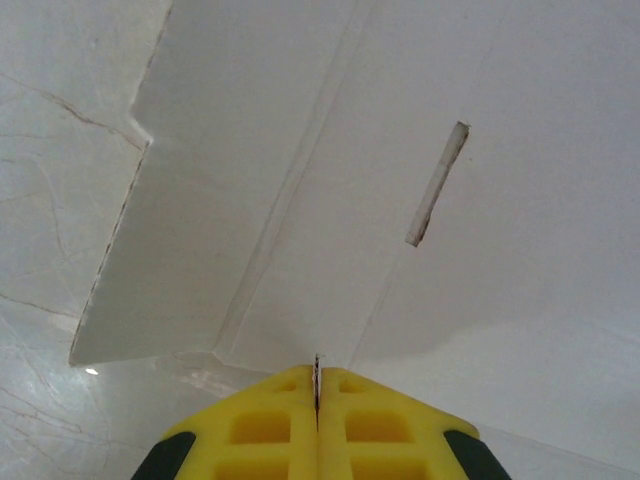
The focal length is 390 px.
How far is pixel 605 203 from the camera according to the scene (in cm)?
13.6

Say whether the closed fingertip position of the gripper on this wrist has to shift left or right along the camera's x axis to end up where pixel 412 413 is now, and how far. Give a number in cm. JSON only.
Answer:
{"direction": "right", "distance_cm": 1.6}

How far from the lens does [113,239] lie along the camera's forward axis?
10.8 centimetres

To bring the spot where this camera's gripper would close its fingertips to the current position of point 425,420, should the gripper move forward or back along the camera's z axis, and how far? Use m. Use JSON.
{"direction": "back", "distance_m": 0.027}

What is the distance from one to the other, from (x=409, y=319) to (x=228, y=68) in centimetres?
9.4

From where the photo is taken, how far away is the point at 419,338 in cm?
13.1

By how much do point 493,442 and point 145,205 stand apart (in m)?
0.145

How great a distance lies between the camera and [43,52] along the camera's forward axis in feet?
0.319

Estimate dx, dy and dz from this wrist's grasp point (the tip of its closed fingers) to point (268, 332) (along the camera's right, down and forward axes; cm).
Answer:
(-1.5, -0.7, 2.8)

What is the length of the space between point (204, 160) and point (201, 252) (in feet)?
0.085

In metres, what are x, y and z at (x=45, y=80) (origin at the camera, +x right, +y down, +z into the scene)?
(-0.068, -0.041, 0.098)

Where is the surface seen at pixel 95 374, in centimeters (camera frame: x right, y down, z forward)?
(-6.3, 3.9, 11.3)

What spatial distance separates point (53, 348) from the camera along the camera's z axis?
109 millimetres

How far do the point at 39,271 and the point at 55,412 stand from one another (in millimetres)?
42

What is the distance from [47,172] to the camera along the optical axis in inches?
4.01

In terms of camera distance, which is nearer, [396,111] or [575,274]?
[396,111]

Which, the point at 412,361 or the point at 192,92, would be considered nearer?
the point at 192,92

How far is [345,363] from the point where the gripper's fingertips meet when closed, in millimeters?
36

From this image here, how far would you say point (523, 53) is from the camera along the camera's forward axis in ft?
0.397

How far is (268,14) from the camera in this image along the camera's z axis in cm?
10.6

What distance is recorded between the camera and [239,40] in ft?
0.345

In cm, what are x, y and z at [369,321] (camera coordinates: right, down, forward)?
(1.8, 2.6, 12.6)

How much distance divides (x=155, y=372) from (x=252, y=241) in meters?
0.049

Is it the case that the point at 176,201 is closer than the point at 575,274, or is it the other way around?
the point at 176,201

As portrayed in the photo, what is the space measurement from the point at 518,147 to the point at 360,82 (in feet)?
0.185
